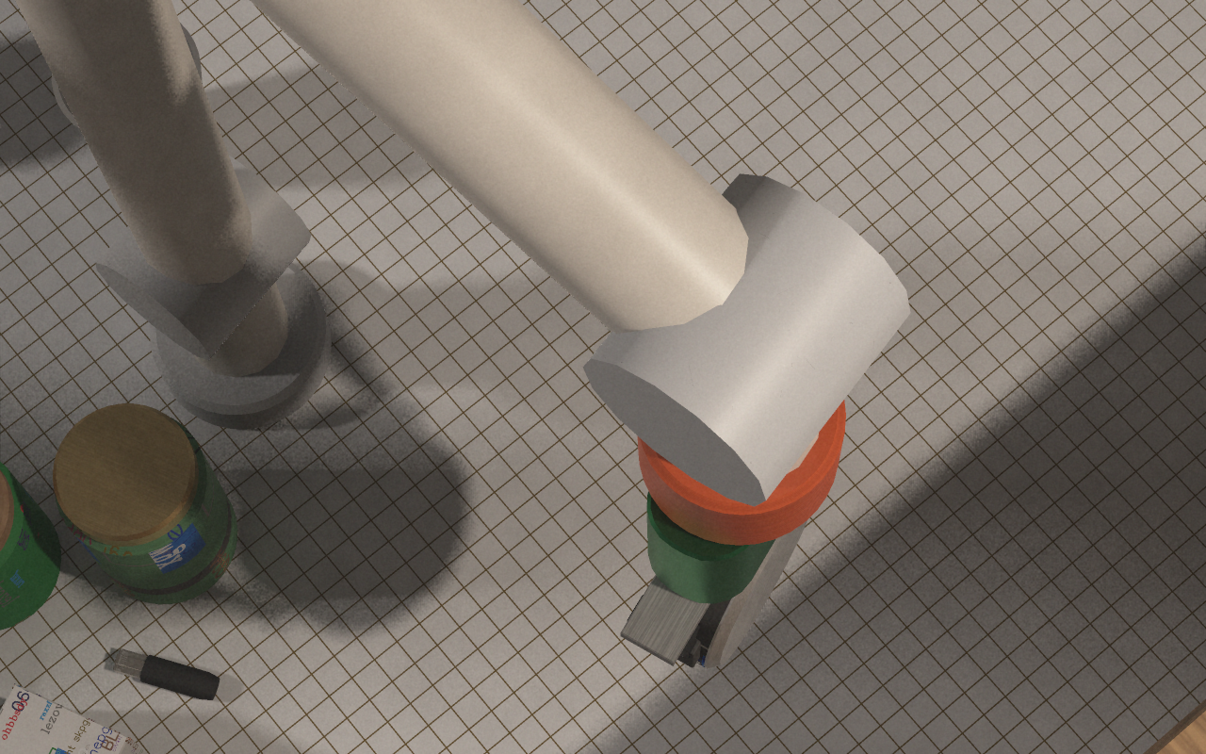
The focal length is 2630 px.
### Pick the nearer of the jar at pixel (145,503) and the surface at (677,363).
surface at (677,363)

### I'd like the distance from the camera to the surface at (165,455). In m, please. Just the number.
1.25

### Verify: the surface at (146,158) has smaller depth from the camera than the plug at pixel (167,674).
yes

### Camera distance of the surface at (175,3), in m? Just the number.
1.47

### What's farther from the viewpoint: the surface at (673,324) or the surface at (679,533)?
surface at (679,533)

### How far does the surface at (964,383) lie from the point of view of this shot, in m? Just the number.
1.40

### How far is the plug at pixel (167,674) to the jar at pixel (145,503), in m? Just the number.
0.14

